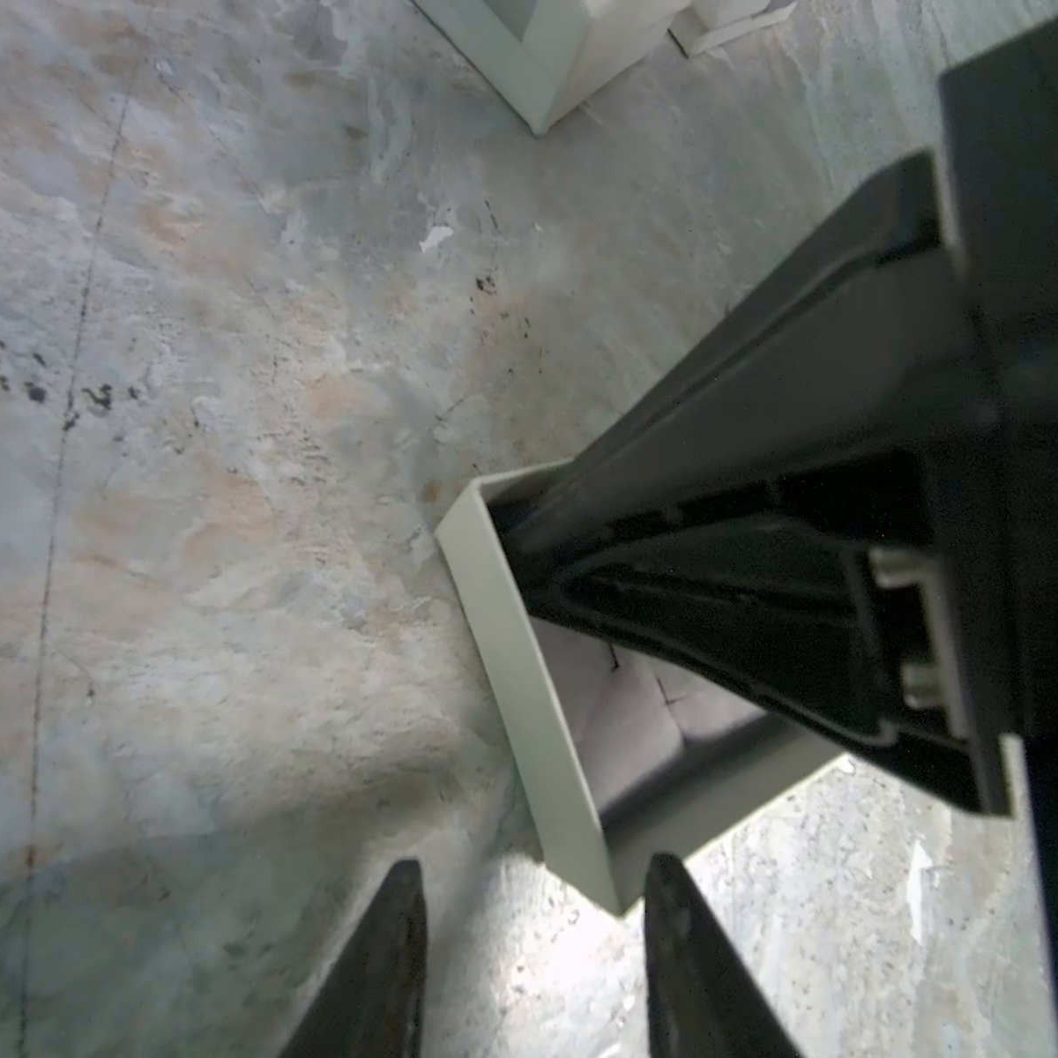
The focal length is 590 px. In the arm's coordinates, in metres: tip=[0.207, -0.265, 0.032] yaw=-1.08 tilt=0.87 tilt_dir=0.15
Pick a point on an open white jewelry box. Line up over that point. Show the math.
Open white jewelry box: pixel (523, 667)
Going straight down, the gripper lands at: (480, 853)
Error right in the picture ≈ 0.002 m
Error up in the picture ≈ 0.032 m
Picture right, in the arm's axes = (cos(yaw), sin(yaw)) = (cos(-1.08), sin(-1.08)) = (0.471, -0.882)
Picture up, in the arm's axes = (-sin(yaw), cos(yaw)) = (0.882, 0.471)
Move = error right · picture right + error up · picture up = 0.002 · (0.471, -0.882) + 0.032 · (0.882, 0.471) = (0.029, 0.013) m
Goal = tip + move = (0.207, -0.265) + (0.029, 0.013) = (0.236, -0.252) m
Length of the move = √(0.029² + 0.013²) = 0.032 m
Lined up before the move (within 0.02 m)? 0.032 ≥ 0.02, so no
